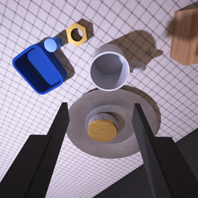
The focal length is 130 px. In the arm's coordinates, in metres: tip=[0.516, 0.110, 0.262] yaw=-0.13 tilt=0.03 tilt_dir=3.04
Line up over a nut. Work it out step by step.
Nut: at (71, 35)
Going straight down, the gripper lands at: (104, 61)
Offset right in the image ≈ -0.068 m
Offset up in the image ≈ 0.057 m
Image right, in the arm's axes = (cos(yaw), sin(yaw)) = (cos(-0.13), sin(-0.13)) = (0.992, -0.130)
Image up, in the arm's axes = (-sin(yaw), cos(yaw)) = (0.130, 0.992)
Move = offset right · image right + offset up · image up = -0.068 · (0.992, -0.130) + 0.057 · (0.130, 0.992) = (-0.060, 0.065) m
Goal = tip + move = (0.516, 0.110) + (-0.060, 0.065) = (0.456, 0.175) m
Length of the move = √((-0.060)² + 0.065²) = 0.088 m
Already lined up (within 0.02 m)? 0.088 ≥ 0.02, so no
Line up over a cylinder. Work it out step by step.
Cylinder: at (53, 44)
Going straight down, the gripper lands at: (104, 61)
Offset right in the image ≈ -0.099 m
Offset up in the image ≈ 0.042 m
Image right, in the arm's axes = (cos(yaw), sin(yaw)) = (cos(-0.13), sin(-0.13)) = (0.992, -0.130)
Image up, in the arm's axes = (-sin(yaw), cos(yaw)) = (0.130, 0.992)
Move = offset right · image right + offset up · image up = -0.099 · (0.992, -0.130) + 0.042 · (0.130, 0.992) = (-0.093, 0.055) m
Goal = tip + move = (0.516, 0.110) + (-0.093, 0.055) = (0.423, 0.165) m
Length of the move = √((-0.093)² + 0.055²) = 0.108 m
Already lined up (within 0.02 m)? 0.108 ≥ 0.02, so no
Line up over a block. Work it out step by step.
Block: at (185, 37)
Going straight down, the gripper lands at: (104, 61)
Offset right in the image ≈ 0.138 m
Offset up in the image ≈ 0.058 m
Image right, in the arm's axes = (cos(yaw), sin(yaw)) = (cos(-0.13), sin(-0.13)) = (0.992, -0.130)
Image up, in the arm's axes = (-sin(yaw), cos(yaw)) = (0.130, 0.992)
Move = offset right · image right + offset up · image up = 0.138 · (0.992, -0.130) + 0.058 · (0.130, 0.992) = (0.144, 0.040) m
Goal = tip + move = (0.516, 0.110) + (0.144, 0.040) = (0.660, 0.150) m
Length of the move = √(0.144² + 0.040²) = 0.149 m
Already lined up (within 0.02 m)? 0.149 ≥ 0.02, so no
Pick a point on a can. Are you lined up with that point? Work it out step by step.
Can: at (102, 127)
Going straight down, the gripper lands at: (104, 61)
Offset right in the image ≈ 0.001 m
Offset up in the image ≈ -0.167 m
Image right, in the arm's axes = (cos(yaw), sin(yaw)) = (cos(-0.13), sin(-0.13)) = (0.992, -0.130)
Image up, in the arm's axes = (-sin(yaw), cos(yaw)) = (0.130, 0.992)
Move = offset right · image right + offset up · image up = 0.001 · (0.992, -0.130) + (-0.167) · (0.130, 0.992) = (-0.021, -0.166) m
Goal = tip + move = (0.516, 0.110) + (-0.021, -0.166) = (0.495, -0.056) m
Length of the move = √((-0.021)² + (-0.166)²) = 0.167 m
Lined up (within 0.02 m)? 0.167 ≥ 0.02, so no
